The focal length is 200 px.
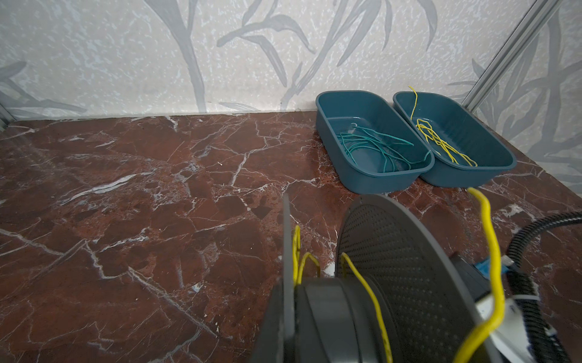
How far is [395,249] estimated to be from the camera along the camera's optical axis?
0.385ft

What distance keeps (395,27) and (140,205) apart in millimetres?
620

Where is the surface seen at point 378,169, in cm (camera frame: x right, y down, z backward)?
(17.7, -2.2, -41.0)

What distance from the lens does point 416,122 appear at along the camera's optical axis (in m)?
0.520

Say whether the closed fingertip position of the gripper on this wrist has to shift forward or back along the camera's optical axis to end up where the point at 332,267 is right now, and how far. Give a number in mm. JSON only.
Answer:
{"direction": "forward", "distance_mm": 187}

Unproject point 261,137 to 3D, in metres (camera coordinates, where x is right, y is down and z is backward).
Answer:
(-0.063, -0.087, -0.443)

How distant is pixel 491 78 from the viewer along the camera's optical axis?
593mm

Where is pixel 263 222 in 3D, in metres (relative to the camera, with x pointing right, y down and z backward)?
(-0.041, 0.061, -0.315)

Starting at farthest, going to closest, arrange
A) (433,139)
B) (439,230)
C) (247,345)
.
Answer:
1. (433,139)
2. (439,230)
3. (247,345)

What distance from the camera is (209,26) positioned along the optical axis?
39.9 centimetres

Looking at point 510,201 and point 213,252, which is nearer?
point 213,252

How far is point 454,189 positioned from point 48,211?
67.9 centimetres

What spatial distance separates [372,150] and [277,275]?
318mm

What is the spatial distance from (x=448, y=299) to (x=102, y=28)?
0.579 m

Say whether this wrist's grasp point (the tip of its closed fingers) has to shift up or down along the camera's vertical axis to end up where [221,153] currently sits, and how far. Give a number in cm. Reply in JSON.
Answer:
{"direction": "up", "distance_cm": 10.0}

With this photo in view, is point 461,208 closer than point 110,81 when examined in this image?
Yes

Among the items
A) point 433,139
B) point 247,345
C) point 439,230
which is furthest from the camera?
point 433,139

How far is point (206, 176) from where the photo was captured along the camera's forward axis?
0.362 m

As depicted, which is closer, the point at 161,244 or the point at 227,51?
the point at 161,244

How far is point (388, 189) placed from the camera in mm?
358

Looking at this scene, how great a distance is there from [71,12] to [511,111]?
1.023 metres

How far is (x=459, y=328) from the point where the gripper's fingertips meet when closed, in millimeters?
67

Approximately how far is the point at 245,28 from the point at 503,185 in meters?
0.610

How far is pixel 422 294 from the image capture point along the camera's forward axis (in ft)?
0.314

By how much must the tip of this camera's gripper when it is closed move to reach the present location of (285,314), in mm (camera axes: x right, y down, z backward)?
(-1, -7, 23)

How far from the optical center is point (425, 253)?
0.312 feet

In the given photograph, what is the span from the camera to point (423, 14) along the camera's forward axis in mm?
465
